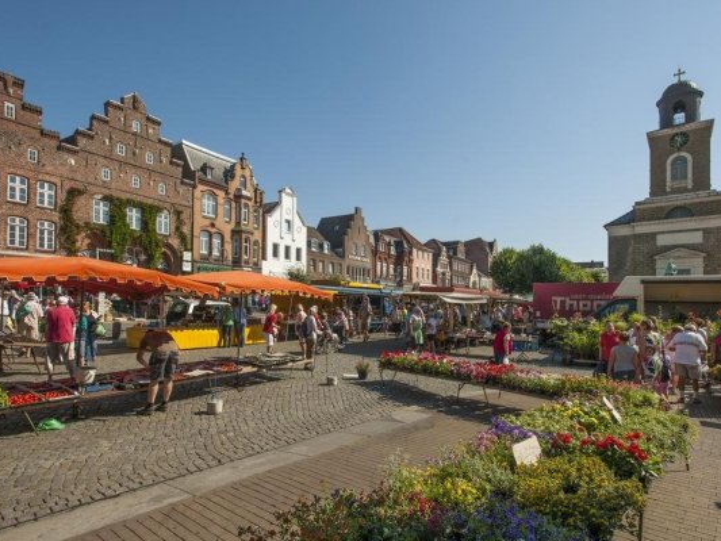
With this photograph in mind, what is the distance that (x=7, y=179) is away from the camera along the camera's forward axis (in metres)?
28.2

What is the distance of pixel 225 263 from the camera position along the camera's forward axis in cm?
4202

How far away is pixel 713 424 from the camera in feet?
30.3

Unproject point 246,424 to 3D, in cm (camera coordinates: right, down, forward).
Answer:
(-202, 274, 849)

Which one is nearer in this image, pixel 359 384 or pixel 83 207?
pixel 359 384

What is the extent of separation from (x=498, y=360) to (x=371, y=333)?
16.5 m

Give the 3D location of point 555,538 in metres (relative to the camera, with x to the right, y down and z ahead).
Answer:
(1.18, 1.63, 2.89)

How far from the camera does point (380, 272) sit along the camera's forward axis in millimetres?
64926

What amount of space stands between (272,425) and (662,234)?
136 feet

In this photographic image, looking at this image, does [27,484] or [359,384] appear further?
[359,384]

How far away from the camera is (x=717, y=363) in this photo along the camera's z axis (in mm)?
12825

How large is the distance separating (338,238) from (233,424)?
50.8m

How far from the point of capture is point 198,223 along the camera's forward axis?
4003 centimetres

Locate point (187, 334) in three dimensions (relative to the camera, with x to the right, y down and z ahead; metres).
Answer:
(-6.71, 2.50, 18.51)

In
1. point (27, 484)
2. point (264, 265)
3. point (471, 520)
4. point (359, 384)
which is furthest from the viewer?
point (264, 265)

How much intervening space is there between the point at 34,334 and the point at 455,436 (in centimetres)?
1383

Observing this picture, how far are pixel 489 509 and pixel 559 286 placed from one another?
28225 mm

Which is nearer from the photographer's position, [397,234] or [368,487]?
[368,487]

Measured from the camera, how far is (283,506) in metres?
5.13

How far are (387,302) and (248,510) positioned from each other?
1269 inches

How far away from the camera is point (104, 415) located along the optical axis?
8817 millimetres

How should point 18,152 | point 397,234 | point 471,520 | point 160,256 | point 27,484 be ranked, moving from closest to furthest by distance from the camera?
point 471,520 → point 27,484 → point 18,152 → point 160,256 → point 397,234

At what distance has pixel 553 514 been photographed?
3.40m
